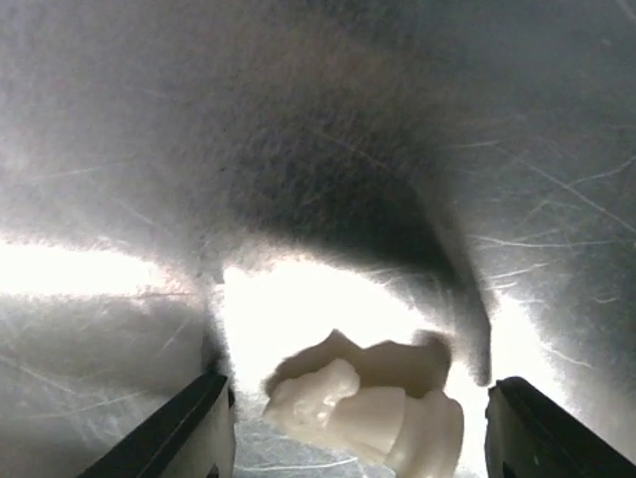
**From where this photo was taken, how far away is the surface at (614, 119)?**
78 mm.

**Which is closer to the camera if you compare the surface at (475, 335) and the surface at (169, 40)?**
The surface at (169, 40).

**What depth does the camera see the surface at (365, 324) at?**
92 mm.

